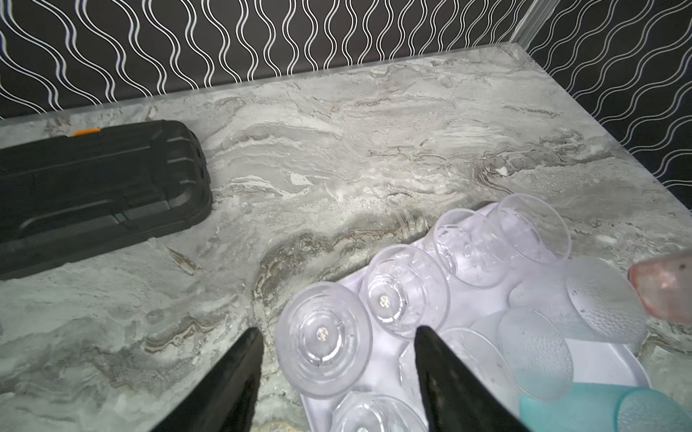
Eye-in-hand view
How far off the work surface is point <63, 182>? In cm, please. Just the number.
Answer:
6.7
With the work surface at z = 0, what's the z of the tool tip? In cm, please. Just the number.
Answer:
21.7
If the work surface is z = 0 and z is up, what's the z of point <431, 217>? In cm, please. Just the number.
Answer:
0.0
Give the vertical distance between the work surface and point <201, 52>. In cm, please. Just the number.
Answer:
4.0
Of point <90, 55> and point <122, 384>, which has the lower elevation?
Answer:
point <122, 384>
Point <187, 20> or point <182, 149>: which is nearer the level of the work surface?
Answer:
point <182, 149>
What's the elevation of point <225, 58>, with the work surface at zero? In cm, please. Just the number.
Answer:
2.6
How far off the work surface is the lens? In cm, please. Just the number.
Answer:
32.5
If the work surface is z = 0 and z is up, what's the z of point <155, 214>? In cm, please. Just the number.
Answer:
5.8
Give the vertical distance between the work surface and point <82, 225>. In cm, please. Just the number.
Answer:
6.5
